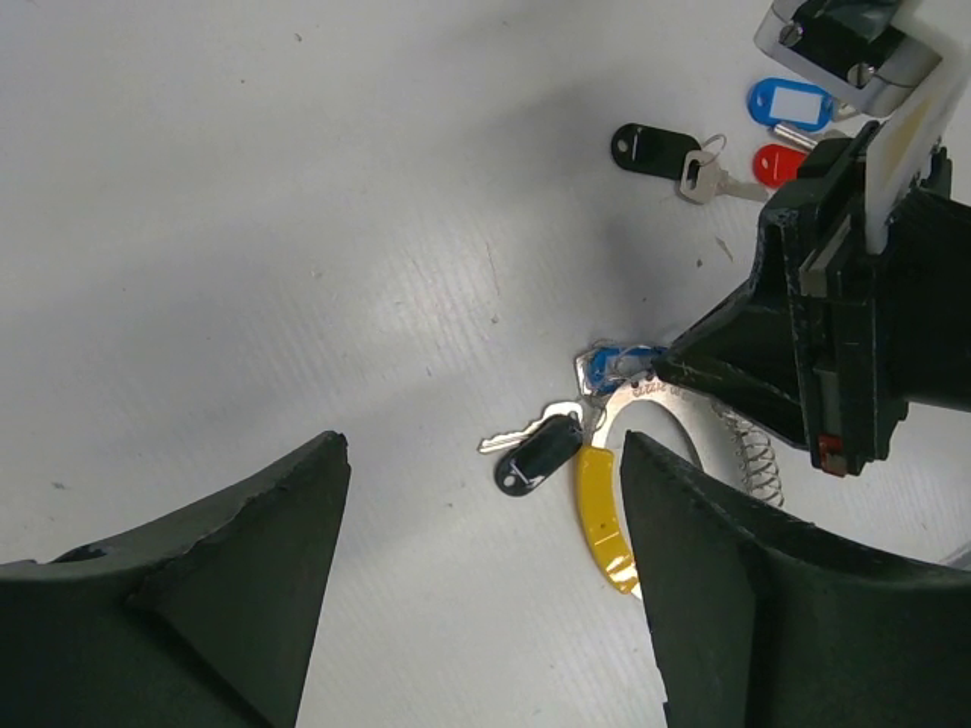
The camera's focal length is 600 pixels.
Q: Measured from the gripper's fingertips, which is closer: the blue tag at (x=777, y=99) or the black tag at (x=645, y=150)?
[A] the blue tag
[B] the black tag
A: B
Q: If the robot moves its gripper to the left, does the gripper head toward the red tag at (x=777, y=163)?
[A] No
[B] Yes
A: A
